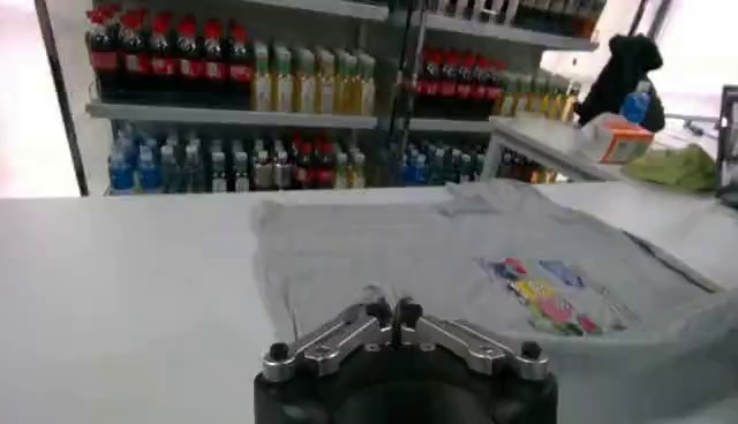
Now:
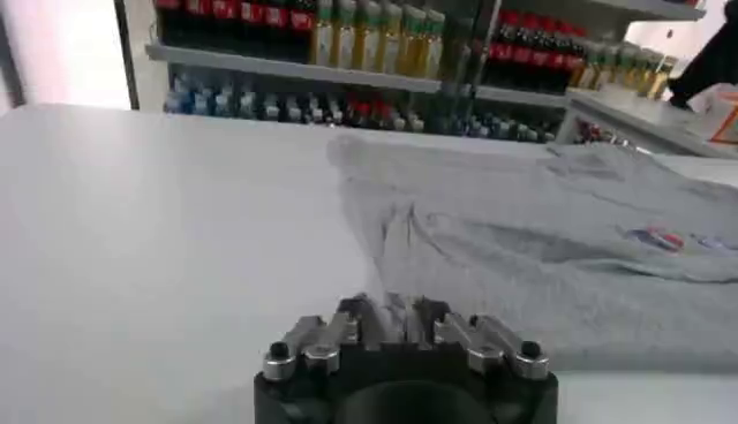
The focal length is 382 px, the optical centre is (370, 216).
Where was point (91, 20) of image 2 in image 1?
[25, 73]
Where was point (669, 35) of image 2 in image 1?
[574, 63]
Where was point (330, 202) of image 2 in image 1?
[257, 269]
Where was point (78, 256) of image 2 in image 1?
[43, 348]
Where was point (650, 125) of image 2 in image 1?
[554, 150]
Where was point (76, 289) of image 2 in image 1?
[44, 377]
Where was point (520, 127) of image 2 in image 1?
[454, 152]
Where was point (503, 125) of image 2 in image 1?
[438, 151]
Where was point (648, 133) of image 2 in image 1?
[553, 157]
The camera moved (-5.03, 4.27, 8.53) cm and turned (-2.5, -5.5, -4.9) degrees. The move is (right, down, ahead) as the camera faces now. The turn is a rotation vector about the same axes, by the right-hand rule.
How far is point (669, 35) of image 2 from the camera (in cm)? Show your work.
Match in image 1: (574, 63)
Lens distortion: small
Corrected for the turn = (574, 63) rotated by (2.5, 5.5, 4.9) degrees = (643, 54)
Parallax in x = 643 − 669 = -26 px
Pixels from centre = 643 − 370 = 273 px
Depth = (focal length × move right − pixels from centre × move ahead) ÷ parallax = (382 × (-5.03) − 273 × 8.53) ÷ (-26) = (-1921.46 − 2328.69) ÷ (-26) = -4250.15 ÷ (-26) = 163.5 cm
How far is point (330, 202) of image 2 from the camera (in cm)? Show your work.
Match in image 1: (257, 269)
Lens distortion: small
Corrected for the turn = (257, 269) rotated by (2.5, 5.5, 4.9) degrees = (293, 243)
Parallax in y = 243 − 202 = 41 px
Pixels from centre = 243 − 216 = 27 px
Depth = (focal length × move down − pixels from centre × move ahead) ÷ parallax = (382 × 4.27 − 27 × 8.53) ÷ 41 = (1631.14 − 230.31) ÷ 41 = 1400.83 ÷ 41 = 34.2 cm
